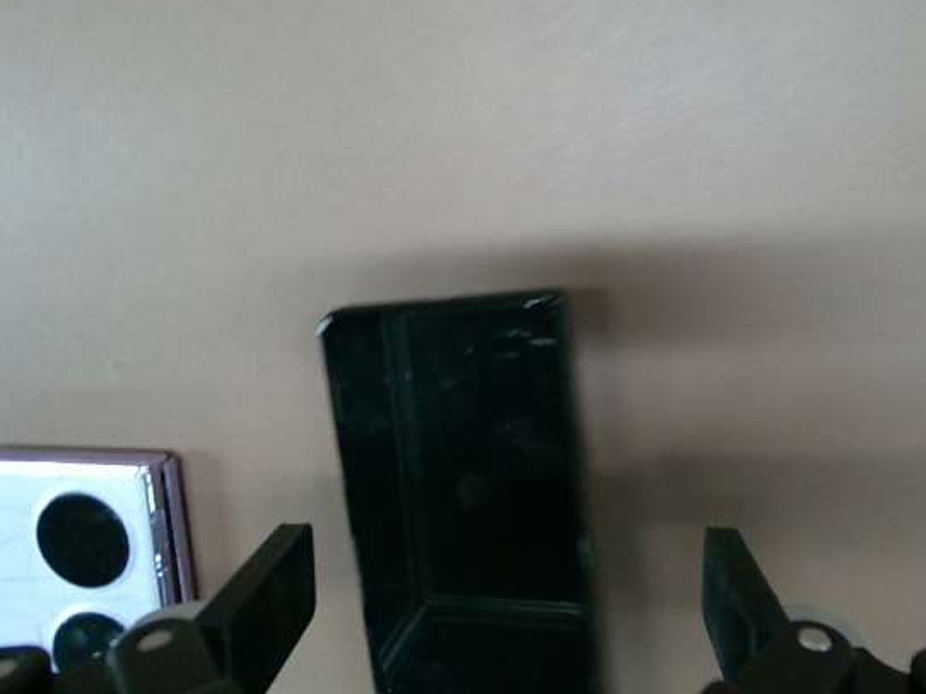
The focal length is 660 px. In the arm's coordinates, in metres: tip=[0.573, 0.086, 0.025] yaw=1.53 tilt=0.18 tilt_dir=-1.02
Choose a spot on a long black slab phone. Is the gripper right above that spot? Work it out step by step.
Long black slab phone: pixel (463, 481)
Where the gripper would land: (524, 504)
Error right in the image ≈ -0.016 m
Error up in the image ≈ 0.006 m
Image right, in the arm's axes = (cos(yaw), sin(yaw)) = (cos(1.53), sin(1.53)) = (0.041, 0.999)
Image up, in the arm's axes = (-sin(yaw), cos(yaw)) = (-0.999, 0.041)
Move = error right × image right + error up × image up = -0.016 × (0.041, 0.999) + 0.006 × (-0.999, 0.041) = (-0.007, -0.016) m
Goal = tip + move = (0.573, 0.086) + (-0.007, -0.016) = (0.566, 0.070) m
Distance to move = √((-0.007)² + (-0.016)²) = 0.017 m
Lined up (within 0.02 m)? 0.017 < 0.02, so yes
